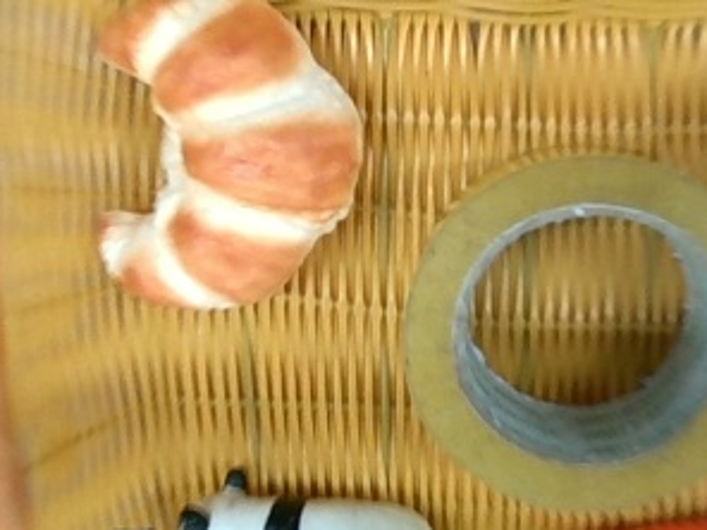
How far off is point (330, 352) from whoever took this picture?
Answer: 332 mm
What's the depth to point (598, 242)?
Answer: 311 mm
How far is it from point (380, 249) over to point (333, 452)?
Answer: 77 mm
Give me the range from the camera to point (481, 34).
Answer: 306 mm
